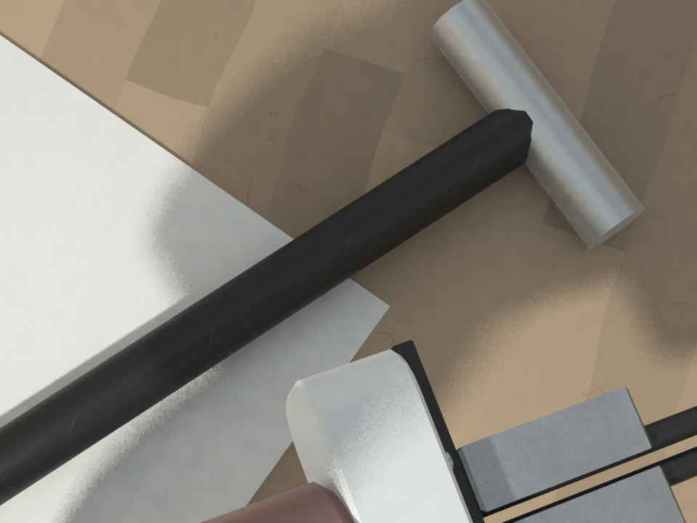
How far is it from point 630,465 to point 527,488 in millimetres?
184

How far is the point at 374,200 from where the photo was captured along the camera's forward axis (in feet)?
1.570

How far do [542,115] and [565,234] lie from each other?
0.051m

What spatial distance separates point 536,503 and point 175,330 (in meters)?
0.154

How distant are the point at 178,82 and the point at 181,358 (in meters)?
0.125

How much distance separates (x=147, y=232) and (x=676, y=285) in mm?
215

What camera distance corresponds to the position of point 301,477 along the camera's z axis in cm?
47.7

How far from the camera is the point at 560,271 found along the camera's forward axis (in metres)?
0.499

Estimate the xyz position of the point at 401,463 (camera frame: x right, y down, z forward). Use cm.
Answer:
(1.3, 4.8, 29.5)

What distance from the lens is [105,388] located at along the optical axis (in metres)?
0.457

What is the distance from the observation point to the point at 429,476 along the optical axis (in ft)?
0.969

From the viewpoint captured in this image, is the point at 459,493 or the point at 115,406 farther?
the point at 115,406

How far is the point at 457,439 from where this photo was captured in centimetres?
48.1

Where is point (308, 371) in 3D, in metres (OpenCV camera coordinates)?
(-0.016, 0.043, 0.486)

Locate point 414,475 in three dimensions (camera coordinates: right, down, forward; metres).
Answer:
(0.016, 0.051, 0.295)

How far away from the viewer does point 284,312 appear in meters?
0.472

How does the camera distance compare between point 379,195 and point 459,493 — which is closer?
point 459,493

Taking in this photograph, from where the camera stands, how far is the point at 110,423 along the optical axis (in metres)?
0.460

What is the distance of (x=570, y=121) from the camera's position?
0.487 meters

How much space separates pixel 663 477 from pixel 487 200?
20.8 centimetres

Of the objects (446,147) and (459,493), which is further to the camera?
(446,147)
